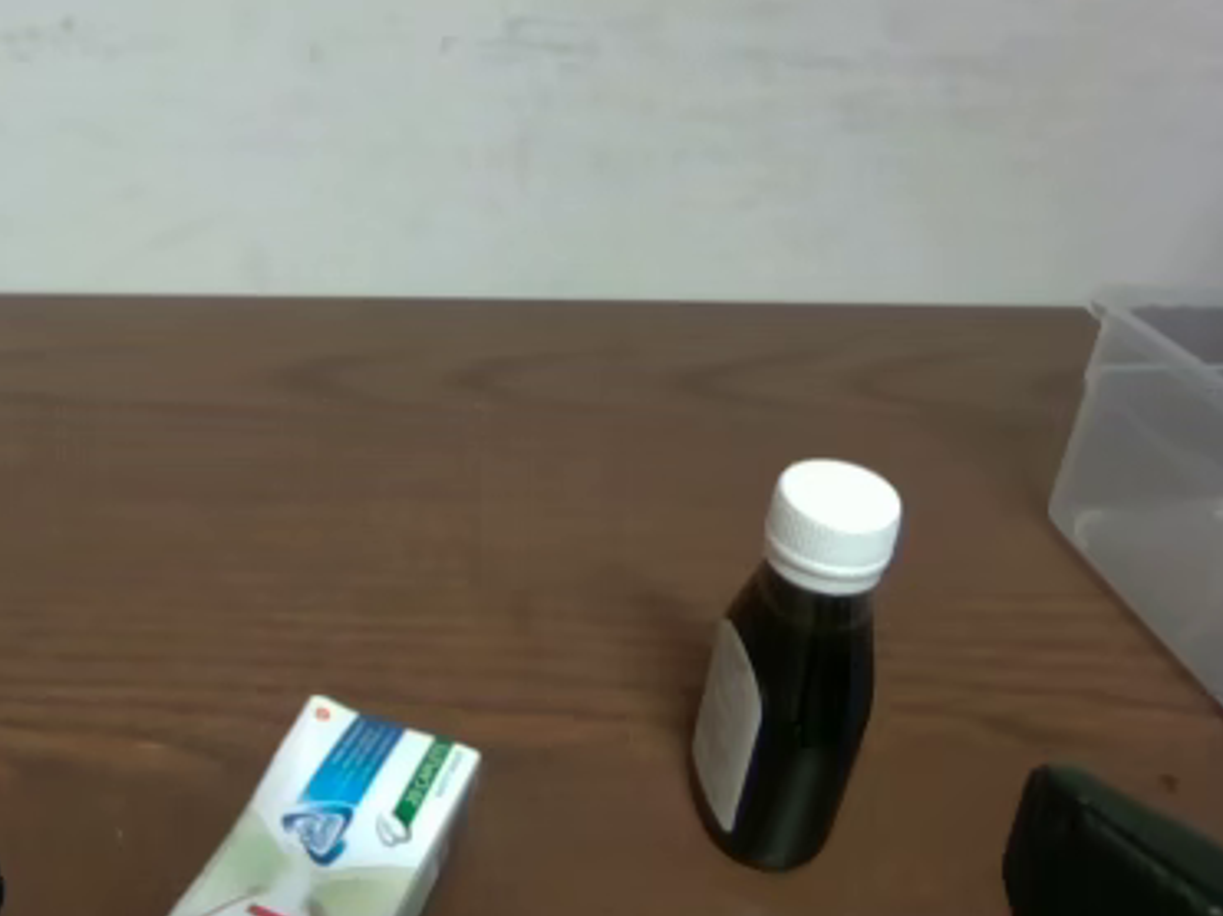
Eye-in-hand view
the dark bottle near (786, 693) distance from viewpoint: 10.5 inches
the dark bottle near (786, 693)_width: 1.5 inches
